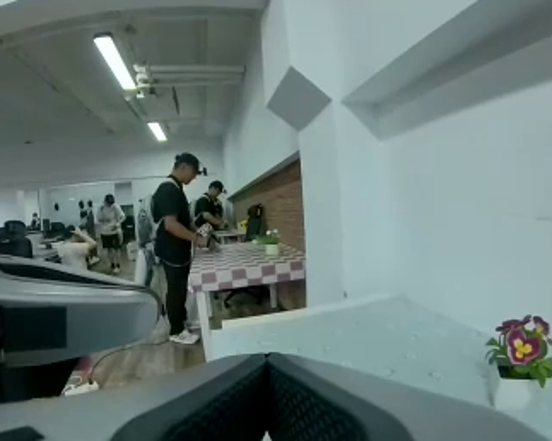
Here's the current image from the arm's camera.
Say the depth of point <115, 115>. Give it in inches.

169.9 in

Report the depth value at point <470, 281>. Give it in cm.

60.9 cm

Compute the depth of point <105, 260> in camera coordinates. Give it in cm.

444.9 cm

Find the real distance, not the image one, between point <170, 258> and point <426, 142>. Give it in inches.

77.8 in

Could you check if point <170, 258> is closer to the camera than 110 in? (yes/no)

yes

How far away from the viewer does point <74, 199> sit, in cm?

428.1 cm

